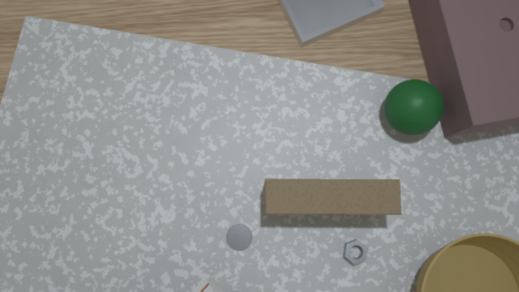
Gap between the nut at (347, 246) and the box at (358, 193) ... 1.8 cm
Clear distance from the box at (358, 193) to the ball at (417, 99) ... 3.9 cm
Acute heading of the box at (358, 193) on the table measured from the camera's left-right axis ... 0 deg
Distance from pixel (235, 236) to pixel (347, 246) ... 8.5 cm
